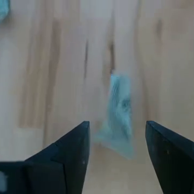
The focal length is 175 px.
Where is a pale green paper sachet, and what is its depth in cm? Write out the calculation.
Position in the image: (115, 121)
Endpoints: (111, 74), (114, 150)
Span in pixels = √((114 − 111)² + (150 − 74)²) = 76 px
Actual span ≈ 5.6 cm
Depth = focal length × actual span ÷ span in pixels = 175 × 5.6 ÷ 76 = 12.9 cm
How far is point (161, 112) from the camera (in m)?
0.13
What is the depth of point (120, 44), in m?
0.14
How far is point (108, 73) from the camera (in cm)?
13.7
